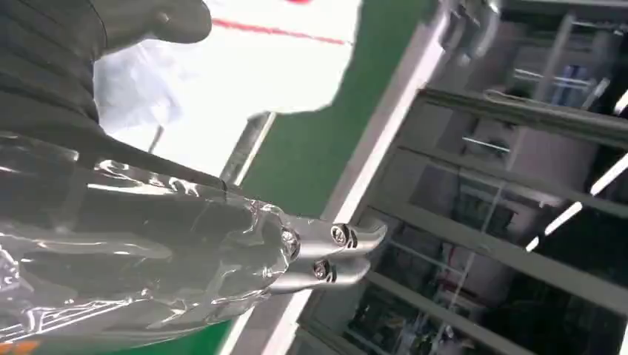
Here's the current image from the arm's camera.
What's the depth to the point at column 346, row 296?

2.60 m

